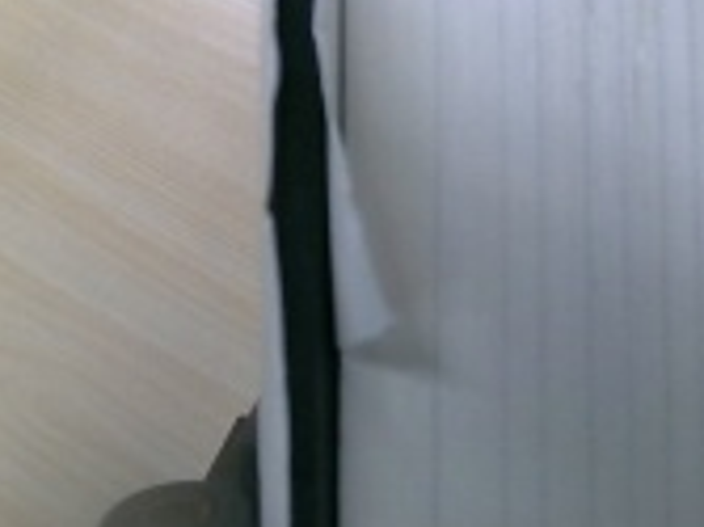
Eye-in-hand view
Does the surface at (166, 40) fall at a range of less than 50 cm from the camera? yes
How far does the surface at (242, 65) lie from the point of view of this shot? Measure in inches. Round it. Around 12 in.
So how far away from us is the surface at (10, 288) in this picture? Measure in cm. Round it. Estimated at 32 cm.
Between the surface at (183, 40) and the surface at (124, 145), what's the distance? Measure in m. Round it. It's about 0.04 m.
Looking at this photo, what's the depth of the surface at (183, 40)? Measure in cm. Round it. 31 cm from the camera.
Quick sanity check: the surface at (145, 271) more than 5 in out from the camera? yes
